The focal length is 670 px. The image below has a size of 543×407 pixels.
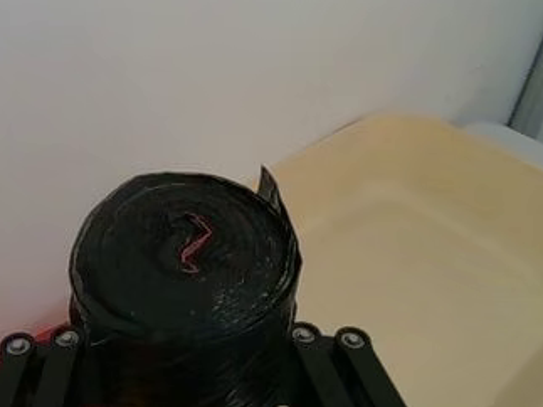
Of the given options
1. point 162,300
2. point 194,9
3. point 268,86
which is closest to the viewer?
point 162,300

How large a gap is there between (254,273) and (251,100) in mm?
310

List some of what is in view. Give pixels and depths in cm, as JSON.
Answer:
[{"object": "garbage bag", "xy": [187, 256], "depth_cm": 14.5}]

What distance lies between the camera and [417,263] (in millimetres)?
558

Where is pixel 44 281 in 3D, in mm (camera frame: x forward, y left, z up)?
(371, 132, -45)

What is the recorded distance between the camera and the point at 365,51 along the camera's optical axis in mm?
525

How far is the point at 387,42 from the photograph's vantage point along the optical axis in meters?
0.545

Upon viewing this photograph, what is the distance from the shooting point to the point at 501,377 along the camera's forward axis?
47.8 cm

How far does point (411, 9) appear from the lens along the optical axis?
0.547m

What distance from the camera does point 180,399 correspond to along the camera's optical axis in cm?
13.9

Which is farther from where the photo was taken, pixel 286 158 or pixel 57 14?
pixel 286 158

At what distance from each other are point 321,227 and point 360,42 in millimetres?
157

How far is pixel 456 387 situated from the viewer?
46.6 cm

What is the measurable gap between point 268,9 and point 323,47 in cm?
7.9

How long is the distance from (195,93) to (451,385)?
261 mm

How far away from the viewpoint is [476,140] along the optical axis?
0.569 m

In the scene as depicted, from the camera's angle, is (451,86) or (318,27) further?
(451,86)

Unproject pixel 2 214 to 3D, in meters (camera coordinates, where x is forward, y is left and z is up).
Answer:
(0.322, 0.136, -0.006)
